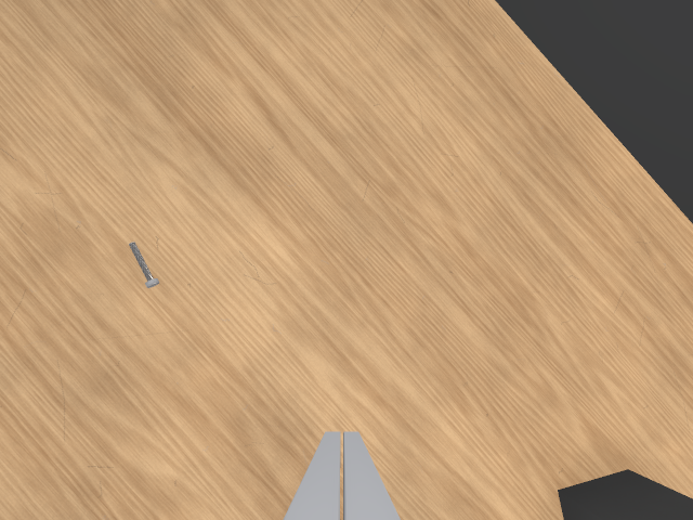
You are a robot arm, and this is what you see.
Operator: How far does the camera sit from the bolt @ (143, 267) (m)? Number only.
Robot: 0.170
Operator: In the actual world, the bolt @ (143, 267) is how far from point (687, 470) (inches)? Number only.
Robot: 12.2
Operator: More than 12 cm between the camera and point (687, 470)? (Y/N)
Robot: Y
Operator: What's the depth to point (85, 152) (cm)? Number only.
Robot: 17.7
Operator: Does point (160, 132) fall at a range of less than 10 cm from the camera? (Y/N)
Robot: N
